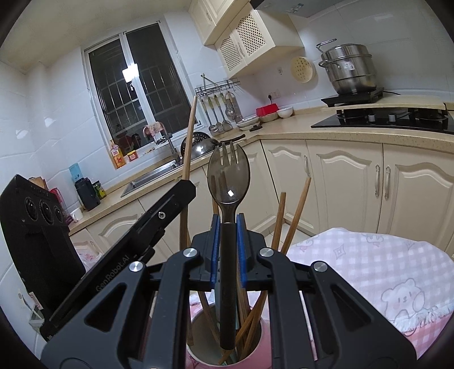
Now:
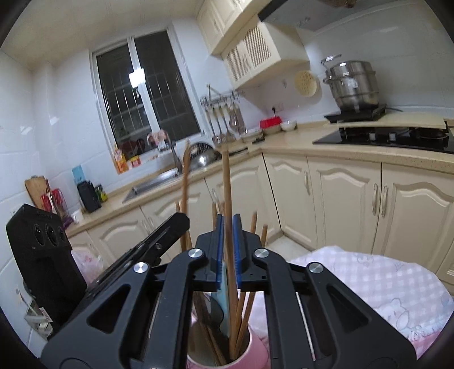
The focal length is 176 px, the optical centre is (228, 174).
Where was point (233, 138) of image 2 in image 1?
[229, 127]
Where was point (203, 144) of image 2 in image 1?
[200, 133]
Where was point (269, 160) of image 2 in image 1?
[268, 146]
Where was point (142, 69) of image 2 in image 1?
[136, 64]
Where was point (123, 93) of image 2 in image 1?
[117, 88]
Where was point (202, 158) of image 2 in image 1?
[199, 147]
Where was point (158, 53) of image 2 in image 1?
[150, 46]
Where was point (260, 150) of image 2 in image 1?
[258, 136]
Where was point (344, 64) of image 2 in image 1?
[339, 47]
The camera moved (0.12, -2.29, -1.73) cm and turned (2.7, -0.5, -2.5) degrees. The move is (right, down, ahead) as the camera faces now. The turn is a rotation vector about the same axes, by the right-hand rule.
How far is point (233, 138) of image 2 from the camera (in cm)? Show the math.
In image 1: (229, 127)
Lens distortion: small
Corrected for the turn = (229, 127) rotated by (-2.7, 0.5, 2.5) degrees = (232, 136)
Parallax in y = 136 - 138 = -2 px, too small to triangulate
Depth ≈ 166.5 cm
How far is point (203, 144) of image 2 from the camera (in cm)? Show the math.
In image 1: (200, 133)
Lens distortion: small
Corrected for the turn = (200, 133) rotated by (-2.7, 0.5, 2.5) degrees = (203, 141)
Parallax in y = 141 - 144 = -3 px, too small to triangulate
Depth ≈ 135.1 cm
